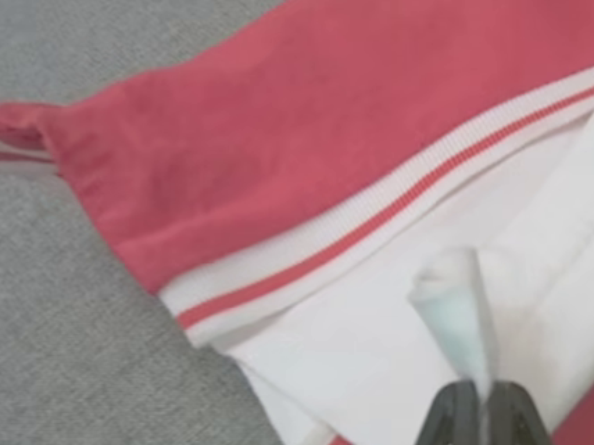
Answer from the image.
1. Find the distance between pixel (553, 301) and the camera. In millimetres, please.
Depth: 122 millimetres.
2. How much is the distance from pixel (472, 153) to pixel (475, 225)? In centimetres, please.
~2.0 centimetres
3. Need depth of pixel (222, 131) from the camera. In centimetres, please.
Roughly 18.1 centimetres.
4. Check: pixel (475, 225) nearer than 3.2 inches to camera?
no
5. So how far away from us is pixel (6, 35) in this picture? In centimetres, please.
Estimated at 29.3 centimetres.
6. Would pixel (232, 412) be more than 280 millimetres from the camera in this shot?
no
